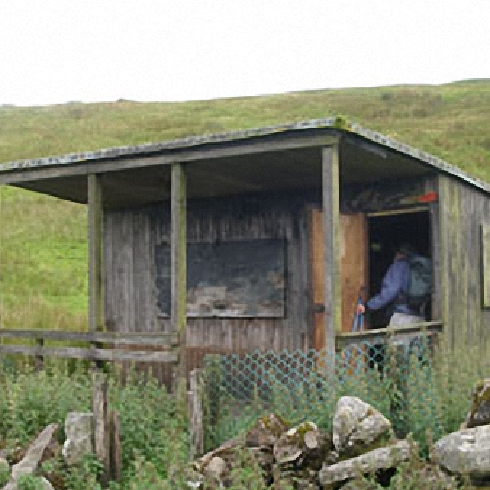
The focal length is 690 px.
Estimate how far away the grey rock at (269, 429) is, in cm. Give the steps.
Opposite edges: (279, 415), (248, 446)
Physical span ≈ 34.2 cm
Span in pixels = √((279 − 248)² + (446 − 415)²) = 44 px
Depth = focal length × physical span ÷ span in pixels = 690 × 34.2 ÷ 44 = 536.3 cm
